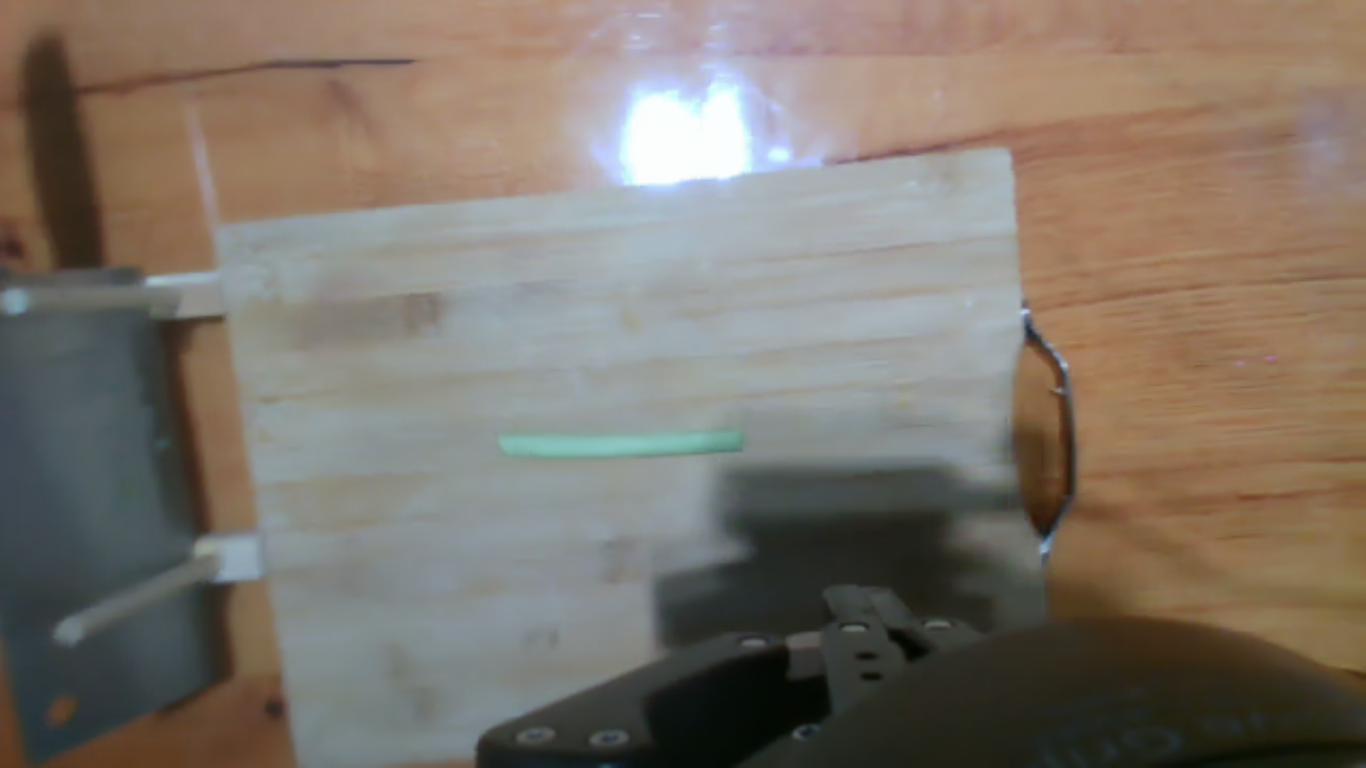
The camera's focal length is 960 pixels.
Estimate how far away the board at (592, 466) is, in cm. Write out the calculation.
True span: about 32.2 cm
Edges: (259, 499), (1011, 425)
Apparent span = sqrt((1011 - 259)^2 + (499 - 425)^2) = 756 px
Depth = focal length * true span / apparent span = 960 * 32.2 / 756 = 40.9 cm
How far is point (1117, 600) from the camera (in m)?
0.426
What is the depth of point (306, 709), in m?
0.430
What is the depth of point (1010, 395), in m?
0.405
